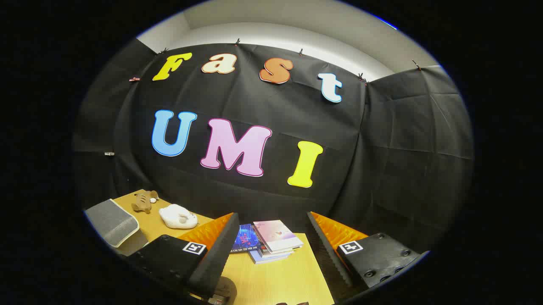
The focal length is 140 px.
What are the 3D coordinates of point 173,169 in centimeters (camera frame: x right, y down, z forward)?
(-62.9, 8.0, 69.7)

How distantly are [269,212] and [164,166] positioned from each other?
2.460 feet

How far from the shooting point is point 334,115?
2.643 feet

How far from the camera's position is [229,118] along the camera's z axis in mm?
724

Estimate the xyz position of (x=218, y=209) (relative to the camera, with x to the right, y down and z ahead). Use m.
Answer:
(-0.344, 0.364, 0.747)

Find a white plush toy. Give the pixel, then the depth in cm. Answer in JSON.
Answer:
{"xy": [178, 216], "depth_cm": 44.9}

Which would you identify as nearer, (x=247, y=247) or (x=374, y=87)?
(x=247, y=247)

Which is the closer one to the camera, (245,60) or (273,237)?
(273,237)

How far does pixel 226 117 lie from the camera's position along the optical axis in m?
0.721

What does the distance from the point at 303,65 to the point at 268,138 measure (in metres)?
0.676

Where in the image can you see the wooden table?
(280, 280)

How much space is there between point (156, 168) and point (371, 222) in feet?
4.572

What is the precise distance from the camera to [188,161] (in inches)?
27.89

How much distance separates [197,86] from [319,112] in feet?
2.640

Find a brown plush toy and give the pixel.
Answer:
[144, 200]

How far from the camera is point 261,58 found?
723 mm

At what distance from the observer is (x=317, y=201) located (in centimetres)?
83.1

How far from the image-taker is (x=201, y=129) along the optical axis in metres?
0.705

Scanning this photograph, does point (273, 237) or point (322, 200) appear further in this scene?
point (322, 200)

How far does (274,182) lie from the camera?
78.3cm
